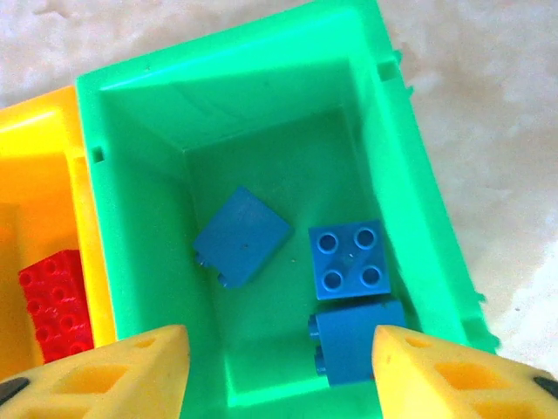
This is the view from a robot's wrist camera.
(1) With a horizontal ruler's zero at the left edge of the photo, which has the larger reading, the red studded plastic brick at (51, 283) or the blue lego at (242, 235)?
(A) the blue lego
(B) the red studded plastic brick
Solution: (A) the blue lego
(2) Which side of the blue brick at (343, 331), right or left as the camera sees it, would you poke so that it slides farther from the red studded plastic brick at (51, 283)?
(A) left
(B) right
Solution: (A) left
(3) If the photo were read like a map with north at the top, which of the blue lego at (242, 235) or the blue brick at (343, 331) would be further north?
(A) the blue lego
(B) the blue brick
Solution: (A) the blue lego
(4) Hauling the blue brick at (343, 331) over to the blue lego at (242, 235), which side of the blue brick at (343, 331) is the trailing side, right or left?
(A) right
(B) left
Solution: (A) right
(5) Sorting the image centre and the orange plastic bin at (47, 207) by x descending, which comes first, the object or the centre?
(A) the centre
(B) the object
Solution: (A) the centre
